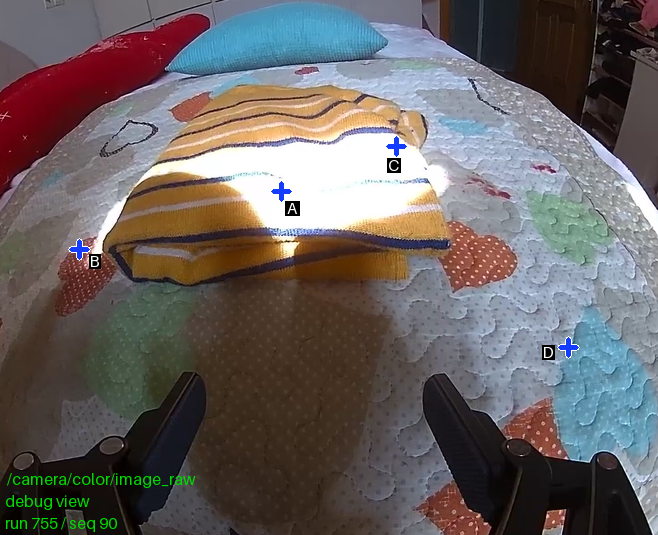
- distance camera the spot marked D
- 6.0 inches.
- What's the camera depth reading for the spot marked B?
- 9.8 inches.
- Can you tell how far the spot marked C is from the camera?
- 7.8 inches.
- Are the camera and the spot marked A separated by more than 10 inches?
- Nope.
